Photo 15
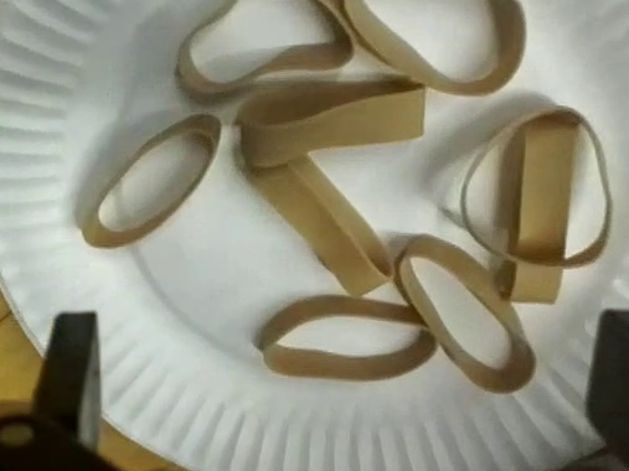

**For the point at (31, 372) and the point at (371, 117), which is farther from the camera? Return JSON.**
{"answer": "point at (31, 372)"}

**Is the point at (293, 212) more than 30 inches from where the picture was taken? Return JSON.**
{"answer": false}

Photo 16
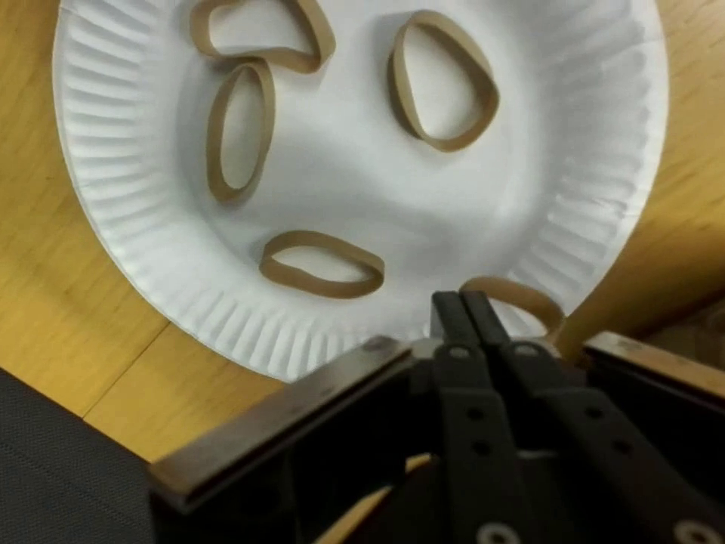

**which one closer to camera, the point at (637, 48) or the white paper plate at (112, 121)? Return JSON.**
{"answer": "point at (637, 48)"}

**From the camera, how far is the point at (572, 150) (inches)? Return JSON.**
{"answer_in": 7.9}

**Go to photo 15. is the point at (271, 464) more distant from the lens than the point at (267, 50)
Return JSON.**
{"answer": true}

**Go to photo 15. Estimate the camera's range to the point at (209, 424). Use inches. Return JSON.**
{"answer_in": 12.3}

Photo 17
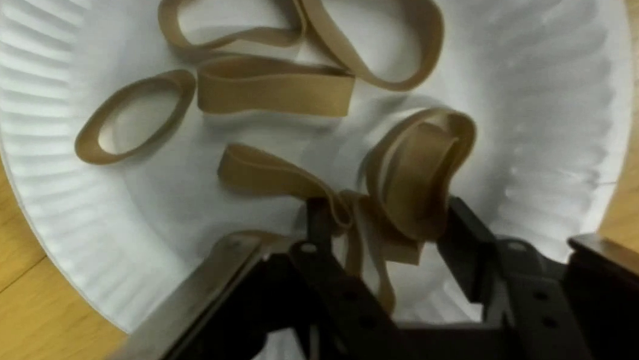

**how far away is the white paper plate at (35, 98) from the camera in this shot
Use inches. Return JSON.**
{"answer_in": 6.9}

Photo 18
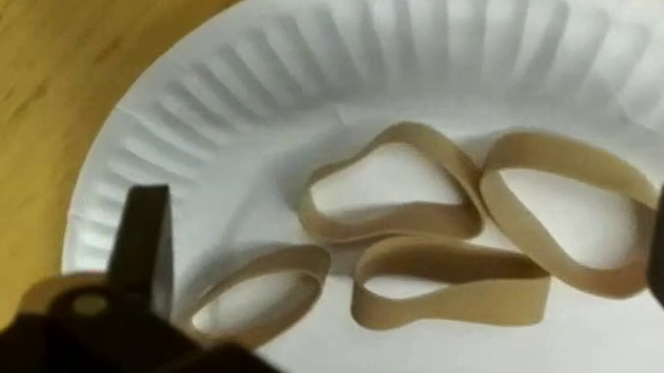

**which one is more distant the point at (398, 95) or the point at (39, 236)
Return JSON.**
{"answer": "point at (39, 236)"}

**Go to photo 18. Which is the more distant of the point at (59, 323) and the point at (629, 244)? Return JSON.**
{"answer": "point at (629, 244)"}

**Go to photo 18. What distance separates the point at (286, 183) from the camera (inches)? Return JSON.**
{"answer_in": 9.9}

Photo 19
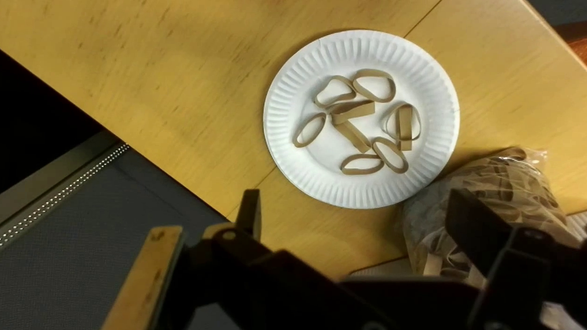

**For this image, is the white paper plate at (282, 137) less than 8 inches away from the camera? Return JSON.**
{"answer": false}

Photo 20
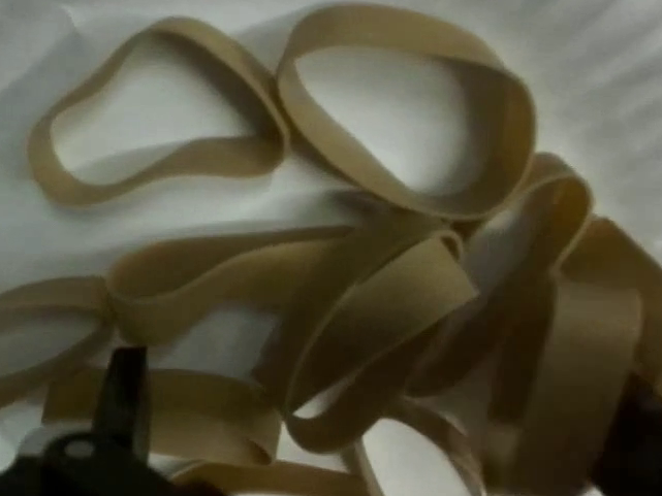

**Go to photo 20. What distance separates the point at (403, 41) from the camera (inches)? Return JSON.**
{"answer_in": 5.6}

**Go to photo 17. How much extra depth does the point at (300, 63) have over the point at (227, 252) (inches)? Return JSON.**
{"answer_in": 1.3}

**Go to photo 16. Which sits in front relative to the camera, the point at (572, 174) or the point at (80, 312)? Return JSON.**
{"answer": "point at (572, 174)"}

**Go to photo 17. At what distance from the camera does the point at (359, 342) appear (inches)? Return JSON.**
{"answer_in": 3.1}

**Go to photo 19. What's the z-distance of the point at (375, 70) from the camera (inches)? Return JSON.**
{"answer_in": 14.9}

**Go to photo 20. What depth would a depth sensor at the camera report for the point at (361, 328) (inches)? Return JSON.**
{"answer_in": 5.9}

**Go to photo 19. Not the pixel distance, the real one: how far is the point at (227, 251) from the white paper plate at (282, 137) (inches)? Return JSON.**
{"answer_in": 13.7}

